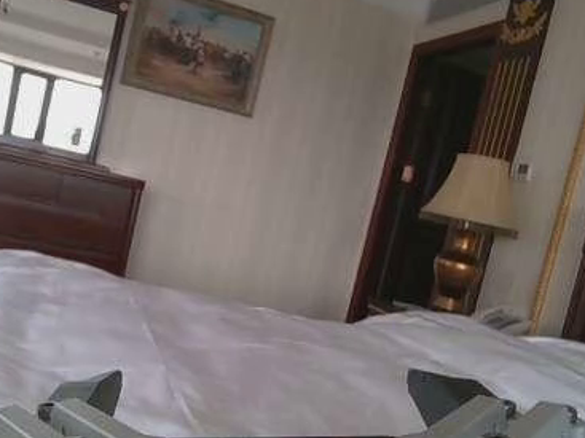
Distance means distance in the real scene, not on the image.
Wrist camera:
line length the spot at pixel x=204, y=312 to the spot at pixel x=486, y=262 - 78.6 in
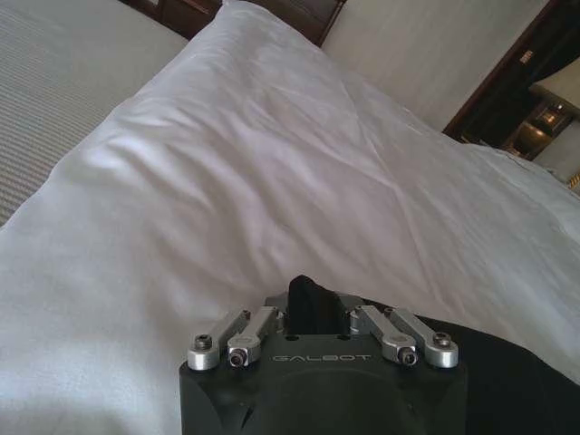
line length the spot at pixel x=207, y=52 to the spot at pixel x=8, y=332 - 23.1 in
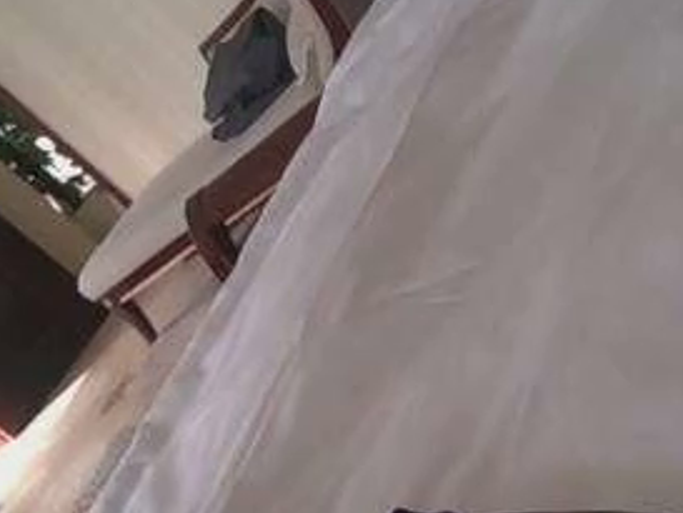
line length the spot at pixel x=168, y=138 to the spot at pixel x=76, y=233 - 50.1 in
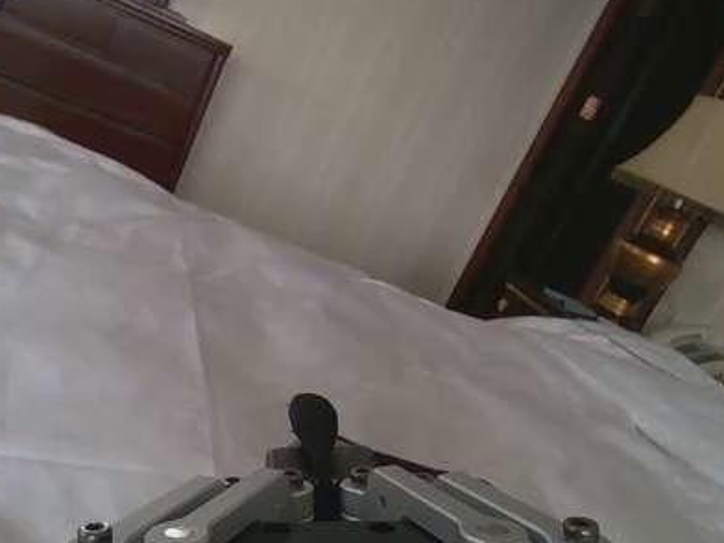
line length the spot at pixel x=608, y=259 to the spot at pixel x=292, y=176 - 56.4 in
